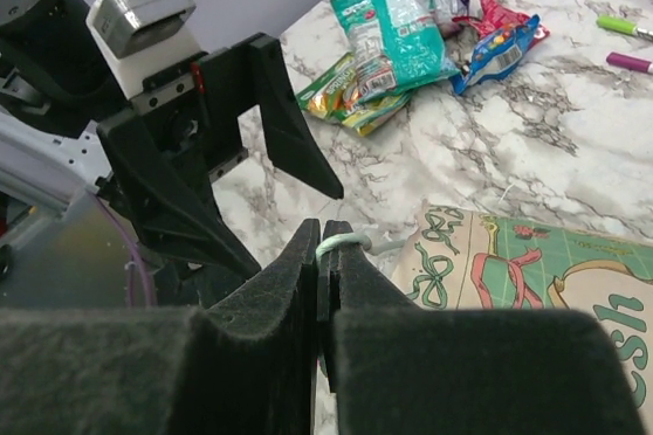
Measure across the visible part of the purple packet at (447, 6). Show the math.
True span ≈ 4.5 cm
Edges: (434, 7), (468, 5)
Span in the image = √((468 − 434)² + (7 − 5)²) = 34 px
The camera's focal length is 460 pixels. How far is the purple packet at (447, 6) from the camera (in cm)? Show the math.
Distance = focal length × true span ÷ span in the image = 460 × 4.5 ÷ 34 = 60.9 cm
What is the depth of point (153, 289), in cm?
64.0
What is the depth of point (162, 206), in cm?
28.2
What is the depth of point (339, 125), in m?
0.64
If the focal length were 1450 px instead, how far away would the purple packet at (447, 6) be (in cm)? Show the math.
Distance = focal length × true span ÷ span in the image = 1450 × 4.5 ÷ 34 = 191.9 cm
